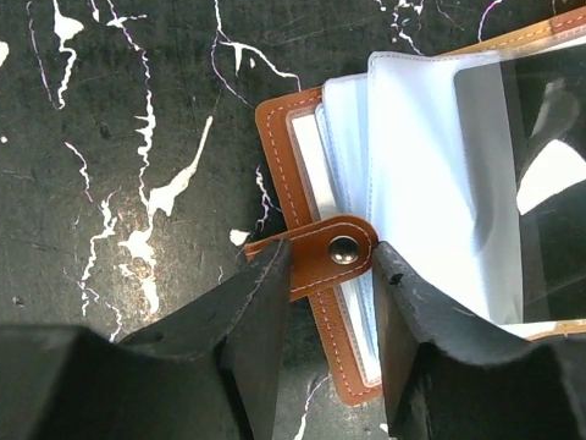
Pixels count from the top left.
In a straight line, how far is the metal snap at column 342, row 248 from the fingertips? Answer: 0.6 cm
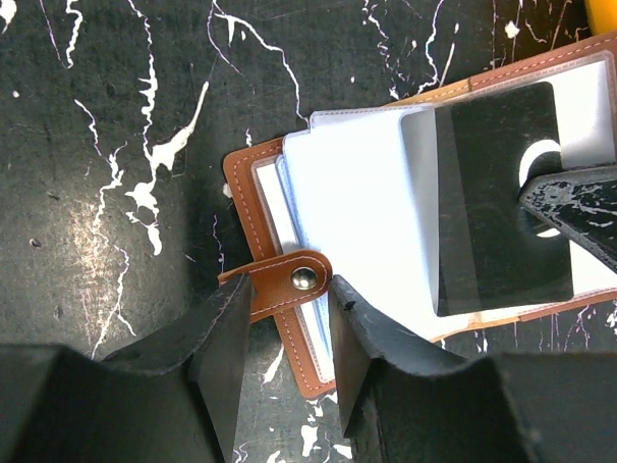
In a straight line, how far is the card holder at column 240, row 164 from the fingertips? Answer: 4.8 cm
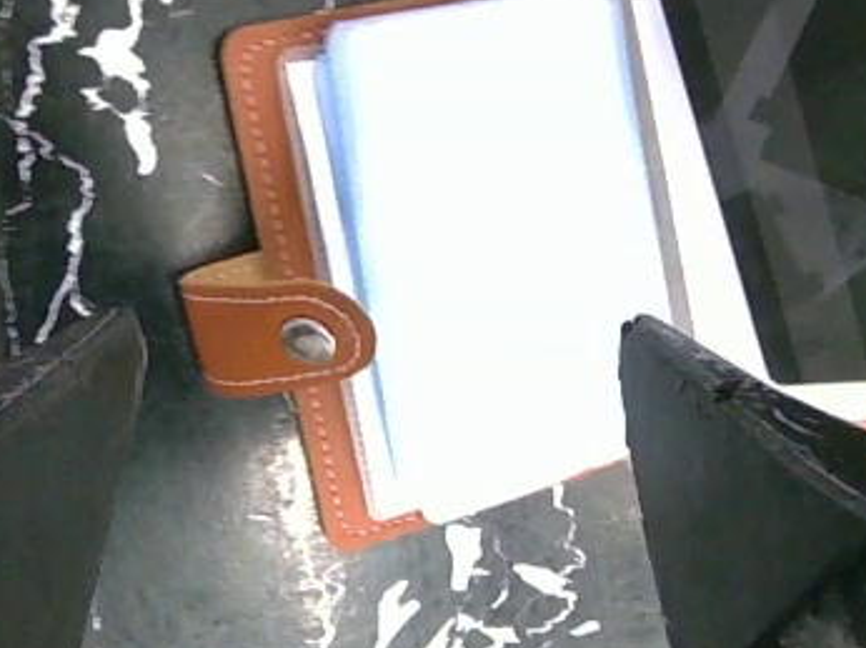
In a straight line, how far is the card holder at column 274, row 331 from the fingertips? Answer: 2.1 cm
